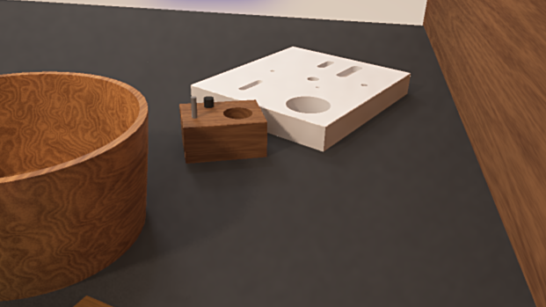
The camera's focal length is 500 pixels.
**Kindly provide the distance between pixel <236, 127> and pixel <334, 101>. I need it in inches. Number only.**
4.3

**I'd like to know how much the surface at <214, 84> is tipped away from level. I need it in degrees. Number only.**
0

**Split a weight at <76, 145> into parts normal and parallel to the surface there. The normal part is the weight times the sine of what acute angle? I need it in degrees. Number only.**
8

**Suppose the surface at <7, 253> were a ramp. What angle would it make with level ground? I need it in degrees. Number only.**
83

